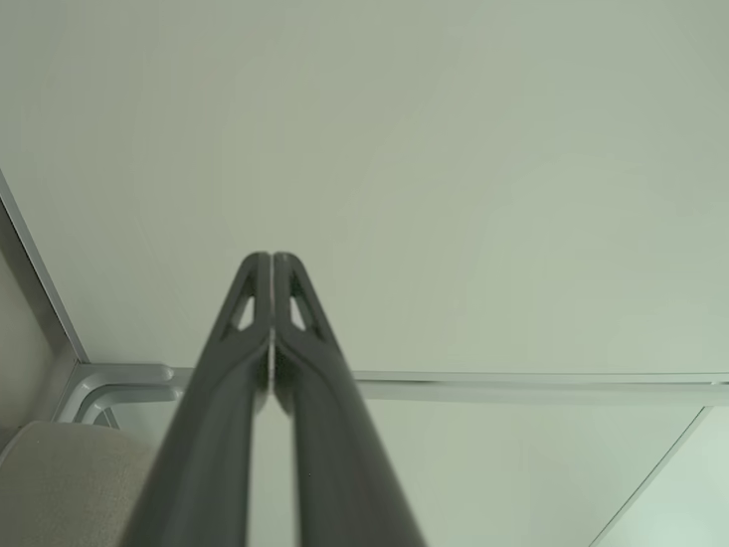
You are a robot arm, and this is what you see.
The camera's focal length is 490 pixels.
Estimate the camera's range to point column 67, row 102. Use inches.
20.1 inches

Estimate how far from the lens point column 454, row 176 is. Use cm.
62.5 centimeters

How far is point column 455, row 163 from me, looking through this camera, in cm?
61.2 centimeters

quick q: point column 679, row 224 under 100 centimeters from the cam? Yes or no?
yes

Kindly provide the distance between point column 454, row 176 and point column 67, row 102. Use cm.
47.9 centimeters

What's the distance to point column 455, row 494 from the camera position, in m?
1.099 meters

